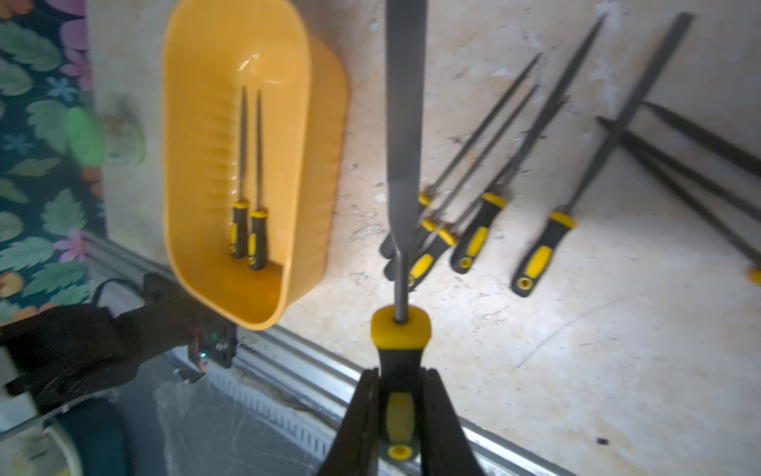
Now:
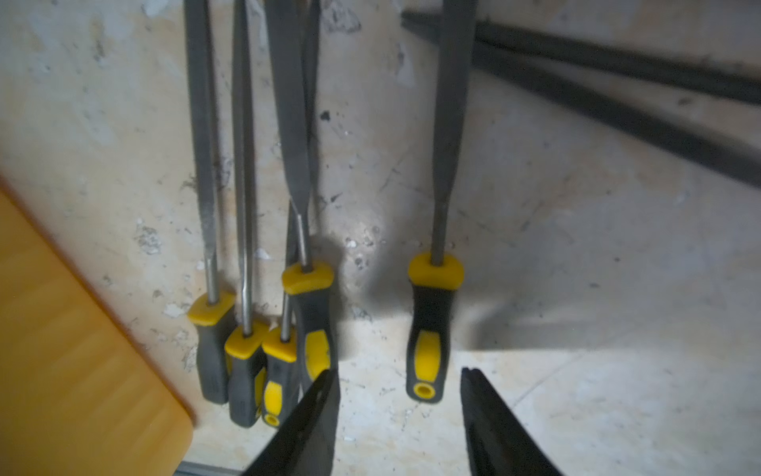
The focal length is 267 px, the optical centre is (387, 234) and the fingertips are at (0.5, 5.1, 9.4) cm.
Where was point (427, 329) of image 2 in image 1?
[546, 245]
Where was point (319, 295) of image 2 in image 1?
[497, 210]
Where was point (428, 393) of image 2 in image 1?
[526, 286]
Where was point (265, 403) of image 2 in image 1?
[412, 269]
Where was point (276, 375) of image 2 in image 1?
[435, 251]
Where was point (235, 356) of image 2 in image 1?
[423, 228]
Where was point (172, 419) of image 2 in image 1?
[320, 262]
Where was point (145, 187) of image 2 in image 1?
[428, 131]
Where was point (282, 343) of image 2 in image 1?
[449, 234]
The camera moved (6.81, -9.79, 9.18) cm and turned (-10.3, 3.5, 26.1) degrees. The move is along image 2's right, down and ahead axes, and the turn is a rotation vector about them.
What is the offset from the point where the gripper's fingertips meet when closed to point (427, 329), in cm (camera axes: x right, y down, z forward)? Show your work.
Match in image 1: (546, 245)
Lens distortion: small
With the camera's turn undone = (546, 245) rotated by (10.3, -3.5, -26.1) degrees = (508, 131)
Shift in y = 131 - 329 = -198 px
Pixels from centre = 131 - 234 = -103 px
Depth = (focal length · move down - pixels from centre · move ahead) / shift = (267 · (-9.79) - (-103) · 9.18) / (-198) = (-2613.93 - (-945.54)) / (-198) = -1668.39 / (-198) = 8.4 cm
Right of the camera ≈ 1.2 cm
Down from the camera ≈ 2.8 cm
From the fingertips = (right, down, depth) - fingertips = (1.2, 2.8, 8.4) - (0.5, 5.1, 9.4) = (0.7, -2.3, -1.0) cm
If I closed now, would that point be between the fingertips? no
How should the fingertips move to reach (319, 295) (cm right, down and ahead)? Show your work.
Match in image 1: (497, 210)
Lens distortion: small
With the camera's turn undone = (497, 210) rotated by (10.3, -3.5, -26.1) degrees = (451, 119)
Shift in y = 119 - 295 = -176 px
Pixels from centre = 119 - 234 = -115 px
Depth = (focal length · move down - pixels from centre · move ahead) / shift = (267 · (-9.79) - (-115) · 9.18) / (-176) = (-2613.93 - (-1055.7)) / (-176) = -1558.23 / (-176) = 8.9 cm
Right of the camera = (x - centre x) · depth / focal length = (319 - 387) · 8.9 / 267 = -2.3 cm
Down from the camera = (y - centre y) · depth / focal length = (295 - 234) · 8.9 / 267 = 2.0 cm
From the fingertips = (right, down, depth) - fingertips = (-2.3, 2.0, 8.9) - (0.5, 5.1, 9.4) = (-2.8, -3.1, -0.5) cm
If I closed now, would that point be between the fingertips? no
